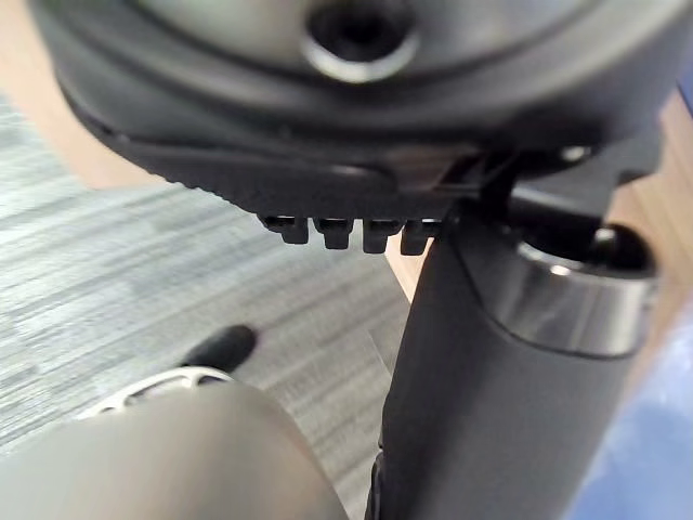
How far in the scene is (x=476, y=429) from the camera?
0.165 feet

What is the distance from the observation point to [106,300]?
511 mm

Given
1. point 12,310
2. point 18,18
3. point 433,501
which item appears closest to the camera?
point 433,501

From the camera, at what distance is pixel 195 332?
0.551 metres

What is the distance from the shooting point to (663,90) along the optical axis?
0.041m

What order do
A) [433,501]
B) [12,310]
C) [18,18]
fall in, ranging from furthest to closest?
1. [12,310]
2. [18,18]
3. [433,501]

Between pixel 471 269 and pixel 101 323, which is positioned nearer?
pixel 471 269

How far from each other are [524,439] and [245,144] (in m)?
0.060

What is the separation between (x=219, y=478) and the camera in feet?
0.335

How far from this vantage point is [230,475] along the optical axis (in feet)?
0.348

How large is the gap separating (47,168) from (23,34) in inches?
14.66

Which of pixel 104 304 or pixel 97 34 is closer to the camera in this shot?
pixel 97 34

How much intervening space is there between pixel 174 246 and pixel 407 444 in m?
0.600

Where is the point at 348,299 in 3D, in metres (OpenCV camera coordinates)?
(-0.024, 0.046, 0.655)

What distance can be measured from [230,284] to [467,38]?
0.599 meters

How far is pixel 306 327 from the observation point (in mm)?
618

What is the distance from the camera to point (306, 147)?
0.152 ft

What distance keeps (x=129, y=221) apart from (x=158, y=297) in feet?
0.445

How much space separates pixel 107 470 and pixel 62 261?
565 mm

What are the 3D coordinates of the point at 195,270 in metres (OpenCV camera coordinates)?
(-0.288, -0.012, 0.564)

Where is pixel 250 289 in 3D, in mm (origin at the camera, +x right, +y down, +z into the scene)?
(-202, 23, 592)

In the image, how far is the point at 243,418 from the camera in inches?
5.38
